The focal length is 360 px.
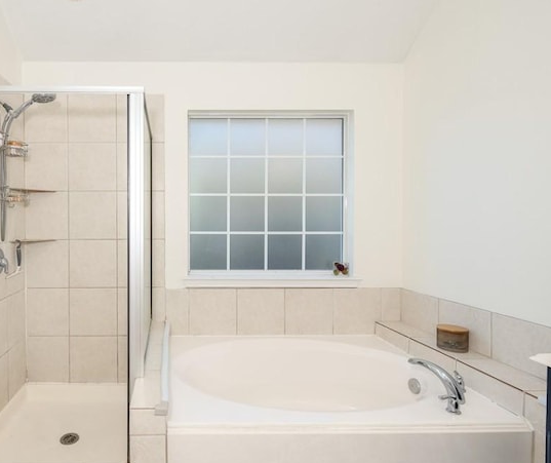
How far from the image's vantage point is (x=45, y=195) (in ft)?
6.57

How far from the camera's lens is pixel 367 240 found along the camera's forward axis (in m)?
2.41

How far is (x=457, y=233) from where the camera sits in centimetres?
189

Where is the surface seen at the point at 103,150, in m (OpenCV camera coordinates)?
(-1.01, -0.48, 2.09)

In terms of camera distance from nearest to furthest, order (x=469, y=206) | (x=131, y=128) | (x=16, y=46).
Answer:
1. (x=131, y=128)
2. (x=469, y=206)
3. (x=16, y=46)

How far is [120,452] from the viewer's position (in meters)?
1.58

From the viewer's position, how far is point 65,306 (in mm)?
2092

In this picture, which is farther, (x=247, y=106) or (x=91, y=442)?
(x=247, y=106)

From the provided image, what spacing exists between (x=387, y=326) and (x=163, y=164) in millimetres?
1760

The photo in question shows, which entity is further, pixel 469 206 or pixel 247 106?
pixel 247 106

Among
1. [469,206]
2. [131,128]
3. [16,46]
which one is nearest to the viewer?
[131,128]

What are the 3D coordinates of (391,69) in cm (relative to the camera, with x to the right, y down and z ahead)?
(76, -107, 241)

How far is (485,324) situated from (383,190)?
105 centimetres

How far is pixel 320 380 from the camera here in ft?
6.96

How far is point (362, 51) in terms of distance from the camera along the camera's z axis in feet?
7.61

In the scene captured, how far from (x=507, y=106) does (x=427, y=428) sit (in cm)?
137

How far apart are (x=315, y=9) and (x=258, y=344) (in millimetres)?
2004

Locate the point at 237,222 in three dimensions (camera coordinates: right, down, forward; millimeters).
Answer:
(-264, -63, 2466)

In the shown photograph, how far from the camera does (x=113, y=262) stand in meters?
2.07

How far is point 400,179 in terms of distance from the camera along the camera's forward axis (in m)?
2.43

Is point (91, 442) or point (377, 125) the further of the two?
point (377, 125)

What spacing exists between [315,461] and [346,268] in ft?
4.54

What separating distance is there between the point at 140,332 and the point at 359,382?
1271 millimetres
